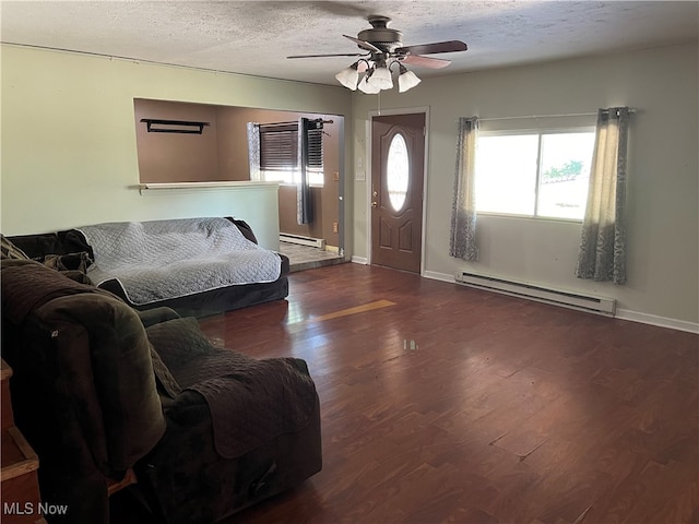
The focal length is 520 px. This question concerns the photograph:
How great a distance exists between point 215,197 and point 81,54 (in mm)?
1911

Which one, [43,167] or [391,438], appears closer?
[391,438]

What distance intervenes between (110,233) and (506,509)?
411cm

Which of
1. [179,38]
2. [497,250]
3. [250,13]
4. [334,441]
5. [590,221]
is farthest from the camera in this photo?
[497,250]

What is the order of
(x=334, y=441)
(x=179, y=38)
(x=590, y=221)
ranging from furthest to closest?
(x=590, y=221), (x=179, y=38), (x=334, y=441)

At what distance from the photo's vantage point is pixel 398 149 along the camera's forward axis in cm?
660

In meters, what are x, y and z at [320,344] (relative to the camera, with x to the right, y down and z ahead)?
(-0.23, 0.65, 4.12)

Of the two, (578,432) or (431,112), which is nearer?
(578,432)

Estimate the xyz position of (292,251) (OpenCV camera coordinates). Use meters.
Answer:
(-0.87, -0.16, 7.87)

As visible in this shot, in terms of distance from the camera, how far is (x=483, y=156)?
577 centimetres

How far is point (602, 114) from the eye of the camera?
4648 mm

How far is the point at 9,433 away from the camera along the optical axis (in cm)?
159

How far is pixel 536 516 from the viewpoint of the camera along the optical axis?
2164 mm

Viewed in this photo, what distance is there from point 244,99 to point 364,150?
5.91 ft

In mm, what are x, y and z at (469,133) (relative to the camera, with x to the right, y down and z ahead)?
(1302, -1397, 5676)

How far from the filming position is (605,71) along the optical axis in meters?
4.69

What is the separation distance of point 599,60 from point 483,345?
283cm

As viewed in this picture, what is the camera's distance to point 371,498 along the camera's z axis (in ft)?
7.52

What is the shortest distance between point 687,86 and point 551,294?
2160mm

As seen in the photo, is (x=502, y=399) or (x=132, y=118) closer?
(x=502, y=399)

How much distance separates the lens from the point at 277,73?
5.75 meters

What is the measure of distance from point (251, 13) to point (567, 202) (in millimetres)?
3473

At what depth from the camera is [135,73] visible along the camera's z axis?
16.4 feet
